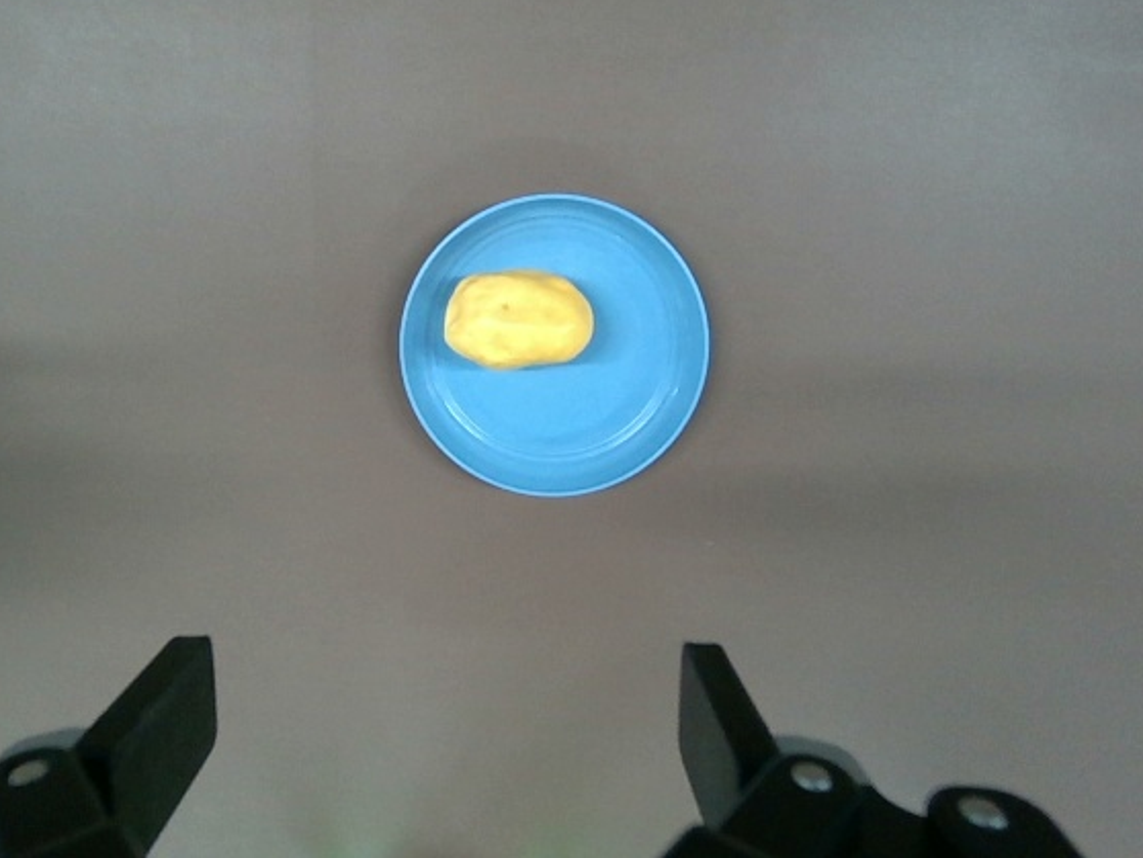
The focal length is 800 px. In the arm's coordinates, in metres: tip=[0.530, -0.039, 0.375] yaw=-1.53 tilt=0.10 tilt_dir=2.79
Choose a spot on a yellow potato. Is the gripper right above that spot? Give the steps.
Yellow potato: at (509, 320)
Where the gripper would land: (503, 358)
Offset right in the picture ≈ 0.003 m
Offset up in the picture ≈ 0.024 m
Picture right, in the arm's axes = (cos(yaw), sin(yaw)) = (cos(-1.53), sin(-1.53)) = (0.041, -0.999)
Picture up, in the arm's axes = (-sin(yaw), cos(yaw)) = (0.999, 0.041)
Move = offset right × picture right + offset up × picture up = 0.003 × (0.041, -0.999) + 0.024 × (0.999, 0.041) = (0.024, -0.002) m
Target = tip + move = (0.530, -0.039) + (0.024, -0.002) = (0.554, -0.041) m
Length of the move = √(0.024² + (-0.002)²) = 0.024 m
Lined up (within 0.02 m)? 0.024 ≥ 0.02, so no
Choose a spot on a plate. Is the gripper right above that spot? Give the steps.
Plate: at (568, 429)
Where the gripper would land: (503, 358)
Offset right in the picture ≈ 0.042 m
Offset up in the picture ≈ -0.060 m
Picture right, in the arm's axes = (cos(yaw), sin(yaw)) = (cos(-1.53), sin(-1.53)) = (0.041, -0.999)
Picture up, in the arm's axes = (-sin(yaw), cos(yaw)) = (0.999, 0.041)
Move = offset right × picture right + offset up × picture up = 0.042 × (0.041, -0.999) + (-0.060) × (0.999, 0.041) = (-0.058, -0.044) m
Target = tip + move = (0.530, -0.039) + (-0.058, -0.044) = (0.472, -0.083) m
Length of the move = √((-0.058)² + (-0.044)²) = 0.073 m
Lined up (within 0.02 m)? 0.073 ≥ 0.02, so no
